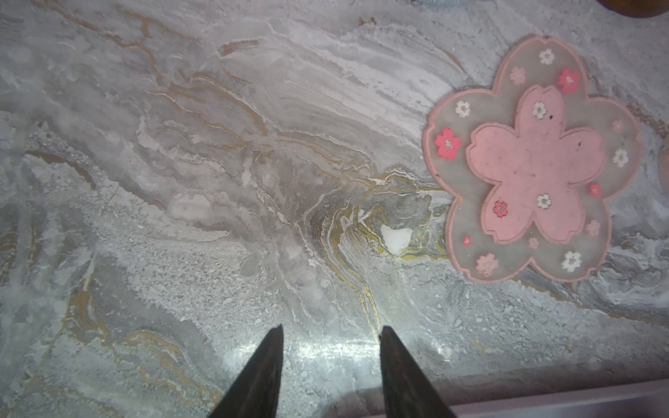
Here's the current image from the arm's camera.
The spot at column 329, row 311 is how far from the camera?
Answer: 15.4 centimetres
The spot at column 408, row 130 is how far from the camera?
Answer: 15.1 centimetres
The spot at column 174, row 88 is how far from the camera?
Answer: 13.7 centimetres
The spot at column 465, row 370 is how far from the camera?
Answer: 16.5 centimetres
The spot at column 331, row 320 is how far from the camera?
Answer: 15.4 centimetres
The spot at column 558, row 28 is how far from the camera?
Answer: 15.6 centimetres
